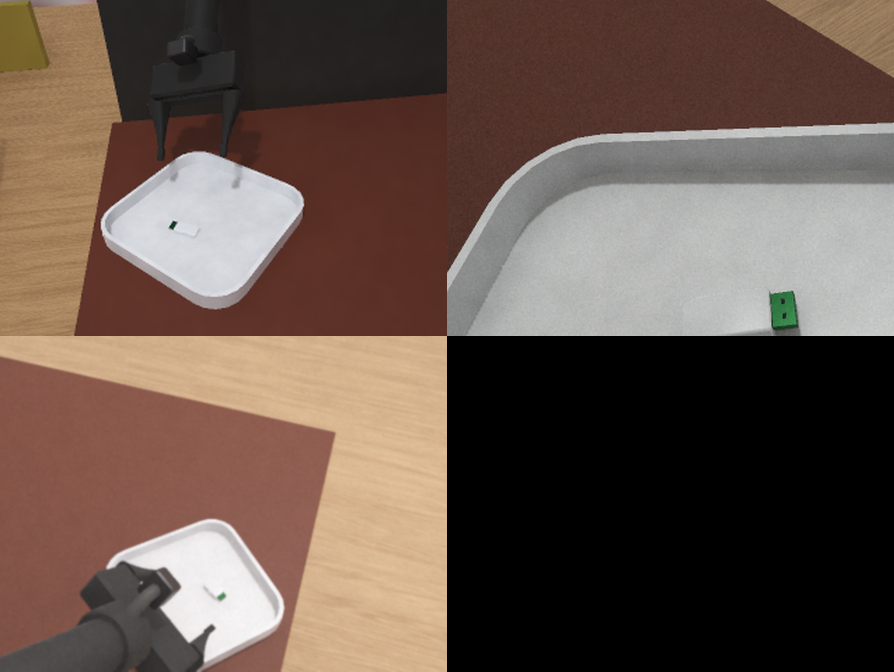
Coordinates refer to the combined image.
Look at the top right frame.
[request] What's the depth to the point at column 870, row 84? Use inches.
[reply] 12 inches.
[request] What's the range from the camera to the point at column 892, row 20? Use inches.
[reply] 62 inches.
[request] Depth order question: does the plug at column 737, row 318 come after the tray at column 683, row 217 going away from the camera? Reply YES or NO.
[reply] NO.
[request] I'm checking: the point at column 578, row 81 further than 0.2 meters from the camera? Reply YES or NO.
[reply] YES.
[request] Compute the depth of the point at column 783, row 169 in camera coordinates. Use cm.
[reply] 28 centimeters.
